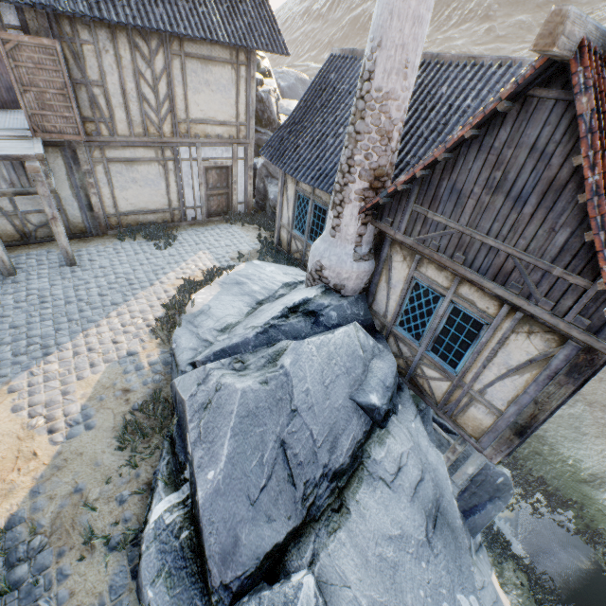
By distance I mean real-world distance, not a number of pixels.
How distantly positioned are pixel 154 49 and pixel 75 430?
10.2 meters

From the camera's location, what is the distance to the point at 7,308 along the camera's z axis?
7.29 metres

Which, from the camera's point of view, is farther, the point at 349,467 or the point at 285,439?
the point at 349,467

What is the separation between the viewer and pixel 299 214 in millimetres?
9688

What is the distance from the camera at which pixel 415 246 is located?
5543 mm

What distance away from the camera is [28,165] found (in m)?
7.00

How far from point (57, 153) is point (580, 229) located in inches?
480

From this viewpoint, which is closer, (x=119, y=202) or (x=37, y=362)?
(x=37, y=362)

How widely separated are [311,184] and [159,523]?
300 inches

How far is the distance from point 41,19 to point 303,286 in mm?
9066

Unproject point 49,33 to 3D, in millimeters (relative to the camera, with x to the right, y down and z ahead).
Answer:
(-6286, -6685, 7520)

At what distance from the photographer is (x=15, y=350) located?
6352 millimetres

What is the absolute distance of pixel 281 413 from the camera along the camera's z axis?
464cm

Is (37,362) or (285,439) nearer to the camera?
(285,439)

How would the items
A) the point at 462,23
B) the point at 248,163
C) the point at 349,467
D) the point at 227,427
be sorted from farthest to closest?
the point at 462,23 > the point at 248,163 > the point at 349,467 > the point at 227,427

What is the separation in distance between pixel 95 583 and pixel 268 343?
3842 millimetres

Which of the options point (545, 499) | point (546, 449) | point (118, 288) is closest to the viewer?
point (118, 288)

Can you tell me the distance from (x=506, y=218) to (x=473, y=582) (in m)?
5.11

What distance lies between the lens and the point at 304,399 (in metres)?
4.86

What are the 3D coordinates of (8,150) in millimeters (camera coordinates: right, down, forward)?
(-7050, -3655, 7242)

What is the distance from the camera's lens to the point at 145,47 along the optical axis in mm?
8648

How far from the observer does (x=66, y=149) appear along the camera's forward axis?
29.0ft

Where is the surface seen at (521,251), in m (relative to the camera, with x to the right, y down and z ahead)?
(3.04, -0.72, 4.21)
